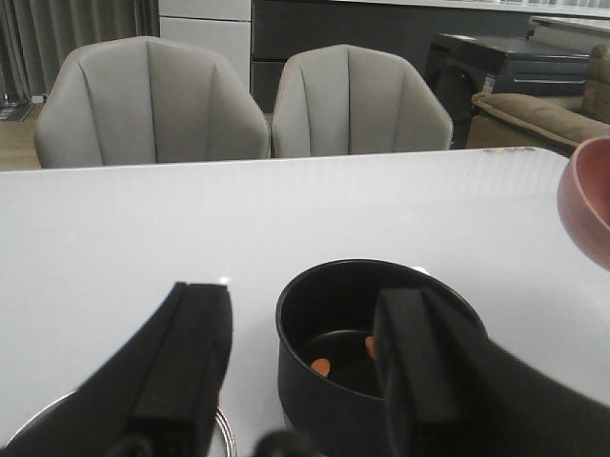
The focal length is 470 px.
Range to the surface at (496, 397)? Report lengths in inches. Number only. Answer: 2.8
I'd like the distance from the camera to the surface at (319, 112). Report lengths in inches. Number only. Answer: 47.3
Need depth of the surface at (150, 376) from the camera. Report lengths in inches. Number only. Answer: 3.2
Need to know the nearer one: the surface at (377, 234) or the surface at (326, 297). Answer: surface at (326, 297)
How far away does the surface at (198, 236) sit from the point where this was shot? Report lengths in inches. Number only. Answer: 25.4
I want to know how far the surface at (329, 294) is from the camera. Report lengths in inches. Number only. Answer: 18.1
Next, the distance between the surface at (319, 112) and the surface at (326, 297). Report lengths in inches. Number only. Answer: 32.0
